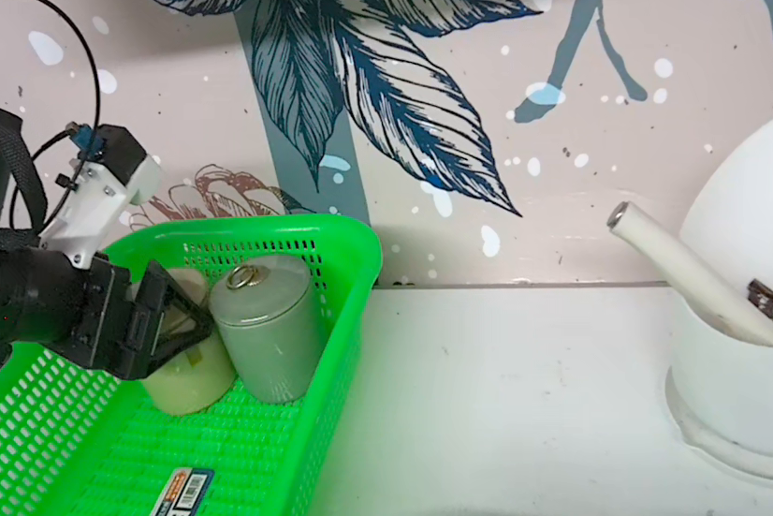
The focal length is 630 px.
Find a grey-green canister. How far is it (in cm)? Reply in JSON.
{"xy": [265, 302], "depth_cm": 45.6}
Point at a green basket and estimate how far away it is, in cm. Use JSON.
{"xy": [15, 508], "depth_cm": 45.0}
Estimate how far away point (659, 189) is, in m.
0.530
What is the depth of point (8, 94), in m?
0.641
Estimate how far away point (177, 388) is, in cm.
50.2
